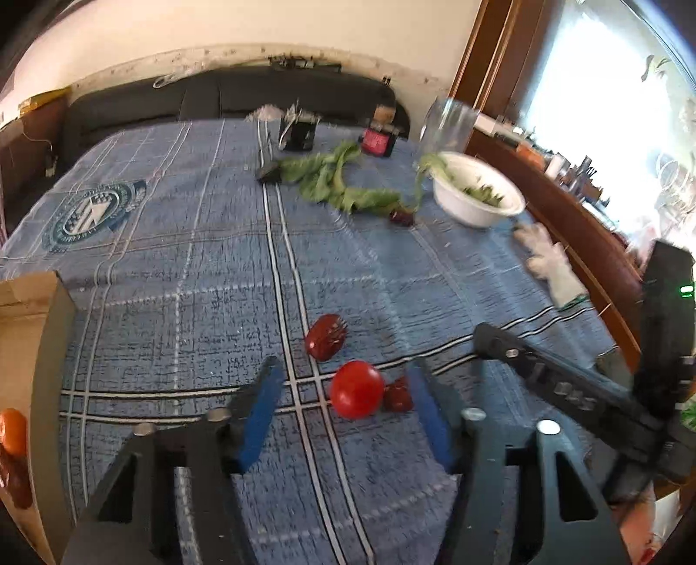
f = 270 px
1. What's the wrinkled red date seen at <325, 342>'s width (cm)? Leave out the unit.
3.0
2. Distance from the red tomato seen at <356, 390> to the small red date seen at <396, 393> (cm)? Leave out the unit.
2.8
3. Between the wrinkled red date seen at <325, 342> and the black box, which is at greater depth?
black box
